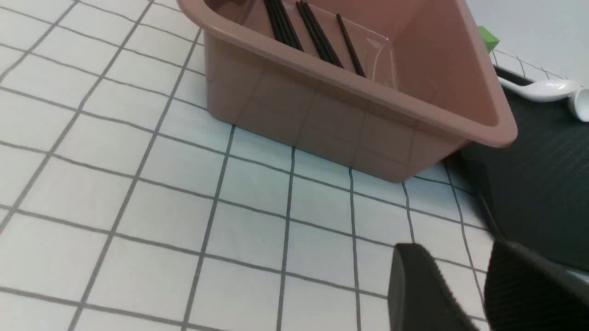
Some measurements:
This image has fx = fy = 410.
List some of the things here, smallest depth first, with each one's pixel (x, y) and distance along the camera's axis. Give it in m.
- black tray: [534, 191], 0.379 m
- brown plastic bin: [418, 83], 0.393 m
- black chopstick: [280, 35], 0.410 m
- black chopstick: [294, 40], 0.411 m
- black chopstick: [334, 59], 0.414 m
- black chopstick: [322, 51], 0.417 m
- black chopstick: [358, 69], 0.423 m
- white spoon: [552, 90], 0.514 m
- green object: [491, 41], 0.529 m

